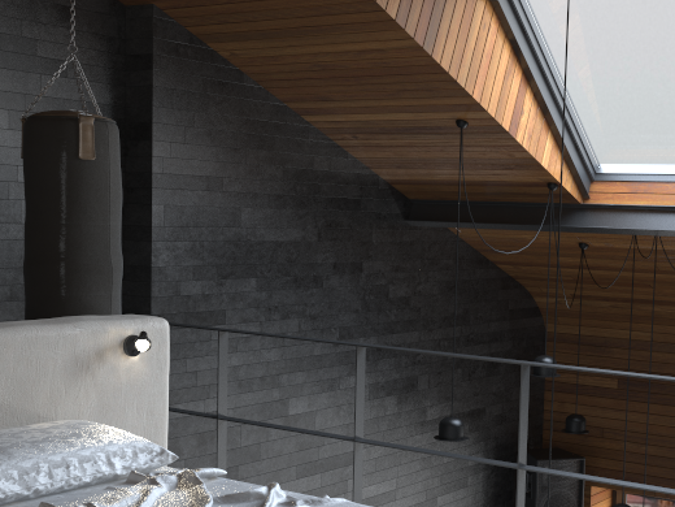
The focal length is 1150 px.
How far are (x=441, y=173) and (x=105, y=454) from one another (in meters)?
4.22

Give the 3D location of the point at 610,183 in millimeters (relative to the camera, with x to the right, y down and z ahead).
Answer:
(1791, -460, 7458)

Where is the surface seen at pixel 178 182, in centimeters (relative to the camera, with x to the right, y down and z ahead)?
(-88, -39, 660)

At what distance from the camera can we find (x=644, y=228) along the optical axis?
284 inches

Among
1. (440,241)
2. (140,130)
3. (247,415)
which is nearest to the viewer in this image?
(140,130)

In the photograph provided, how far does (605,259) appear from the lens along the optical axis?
8.49m

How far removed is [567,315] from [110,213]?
5445 millimetres

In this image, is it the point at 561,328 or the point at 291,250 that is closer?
the point at 291,250

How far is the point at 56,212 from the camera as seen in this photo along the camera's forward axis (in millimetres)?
5278

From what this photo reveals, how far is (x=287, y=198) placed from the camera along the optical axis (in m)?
7.32

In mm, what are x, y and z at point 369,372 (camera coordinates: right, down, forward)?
(223, 834, 8071)

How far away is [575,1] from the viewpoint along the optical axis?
257 inches

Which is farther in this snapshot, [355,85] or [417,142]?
[417,142]

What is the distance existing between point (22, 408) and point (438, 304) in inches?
192

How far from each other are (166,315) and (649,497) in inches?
213

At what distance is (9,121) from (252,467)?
254cm

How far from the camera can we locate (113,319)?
4592 mm

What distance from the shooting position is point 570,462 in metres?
9.49

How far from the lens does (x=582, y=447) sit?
9916mm

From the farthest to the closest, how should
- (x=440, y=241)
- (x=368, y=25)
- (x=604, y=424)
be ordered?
1. (x=604, y=424)
2. (x=440, y=241)
3. (x=368, y=25)

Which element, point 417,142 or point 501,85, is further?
point 417,142

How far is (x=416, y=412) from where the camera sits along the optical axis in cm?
855

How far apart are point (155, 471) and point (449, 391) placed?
5.06 m
